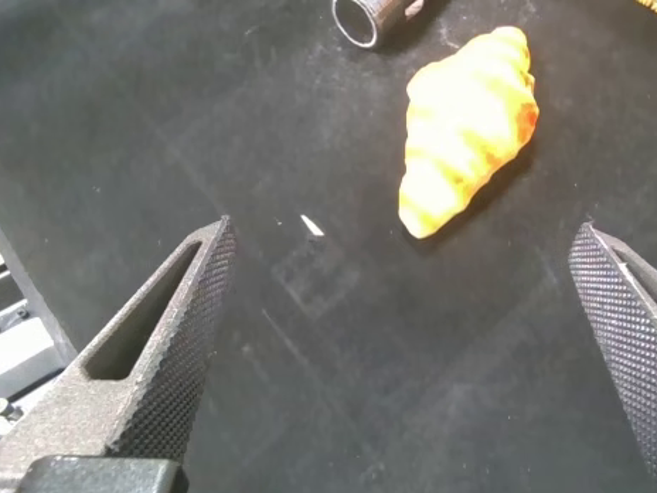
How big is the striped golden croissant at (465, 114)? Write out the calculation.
Real span ≈ 11.9 cm
Endpoints: (402, 180), (527, 51)
Apparent span = √((527 - 402)² + (180 - 51)²) = 180 px
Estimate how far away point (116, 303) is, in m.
0.34
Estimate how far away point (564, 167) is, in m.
0.30
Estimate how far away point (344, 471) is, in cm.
28.0
